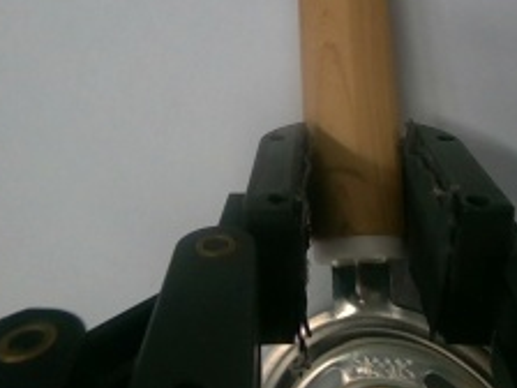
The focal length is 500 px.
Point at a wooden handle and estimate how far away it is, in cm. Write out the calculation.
Position in the image: (345, 35)
Opposite edges: (302, 55), (390, 49)
Span in pixels = √((390 − 302)² + (55 − 49)²) = 88 px
Actual span ≈ 1.8 cm
Distance = focal length × actual span ÷ span in pixels = 500 × 1.8 ÷ 88 = 10.2 cm
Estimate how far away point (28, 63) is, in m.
0.17
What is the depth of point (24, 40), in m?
0.17
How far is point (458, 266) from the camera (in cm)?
7.5
